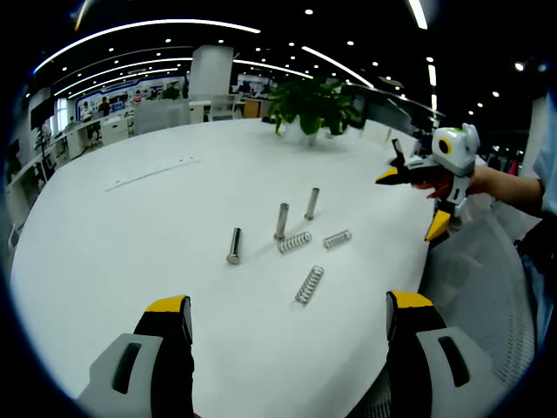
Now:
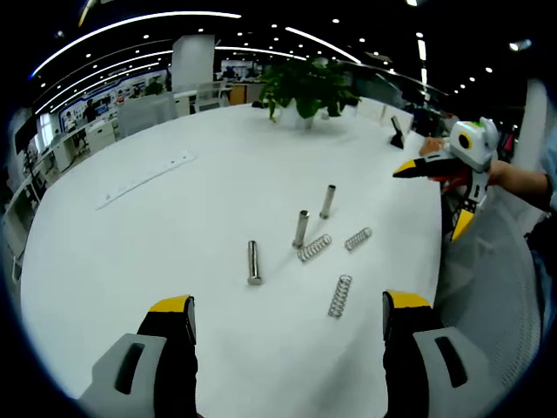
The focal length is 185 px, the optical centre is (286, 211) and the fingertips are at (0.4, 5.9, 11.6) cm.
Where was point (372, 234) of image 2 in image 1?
[352, 237]
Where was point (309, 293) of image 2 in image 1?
[282, 280]
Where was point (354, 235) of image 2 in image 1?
[334, 235]
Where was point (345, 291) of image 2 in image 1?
[315, 281]
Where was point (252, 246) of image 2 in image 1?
[237, 231]
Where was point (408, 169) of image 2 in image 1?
[390, 176]
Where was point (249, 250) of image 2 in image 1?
[233, 235]
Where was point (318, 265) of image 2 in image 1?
[296, 257]
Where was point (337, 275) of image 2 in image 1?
[310, 266]
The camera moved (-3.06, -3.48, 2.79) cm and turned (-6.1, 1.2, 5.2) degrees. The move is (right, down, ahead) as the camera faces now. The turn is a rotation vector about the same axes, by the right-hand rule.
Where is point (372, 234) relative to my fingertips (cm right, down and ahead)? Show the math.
In image 1: (352, 237)
Lens distortion: too large to triangulate
Depth by eye ~ 27.9 cm
Right of the camera ~ 14.2 cm
Down from the camera ~ 3.7 cm
From the fingertips = (right, down, depth) - fingertips = (14.2, 3.7, 27.9) - (0.4, 5.9, 11.6) = (13.8, -2.2, 16.3) cm
Between the fingers? no
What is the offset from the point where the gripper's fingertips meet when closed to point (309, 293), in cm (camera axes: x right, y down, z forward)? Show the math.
In image 1: (282, 280)
Lens distortion: too large to triangulate
Depth by eye ~ 19.9 cm
Right of the camera ~ 2.7 cm
Down from the camera ~ 9.5 cm
From the fingertips = (right, down, depth) - fingertips = (2.7, 9.5, 19.9) - (0.4, 5.9, 11.6) = (2.3, 3.6, 8.3) cm
Between the fingers? no
